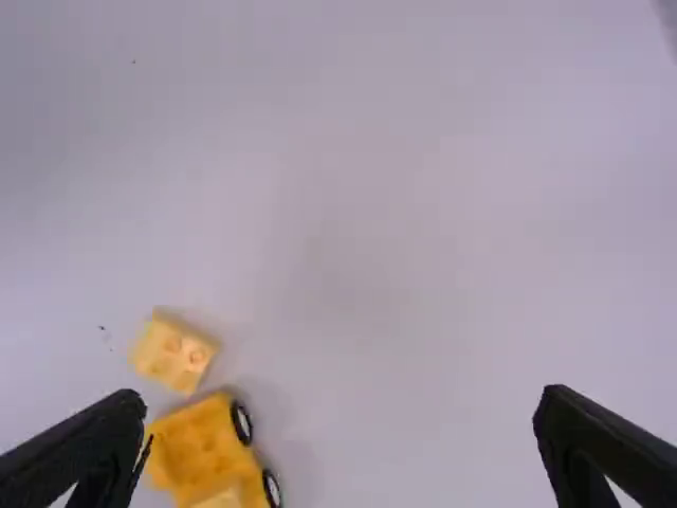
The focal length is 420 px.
farther from lens, pixel 34,492 or pixel 14,352: Pixel 14,352.
pixel 465,439 camera distance: 0.272 meters.
pixel 481,149 camera depth: 0.258 meters.
pixel 34,492 → pixel 124,248 length: 0.205 meters.
point-to-point distance pixel 402,130–pixel 465,439: 0.203 meters.
true distance pixel 14,352 to pixel 347,381: 0.202 meters.
measured depth of pixel 347,381: 0.263 meters.
depth at pixel 402,130: 0.253 meters.
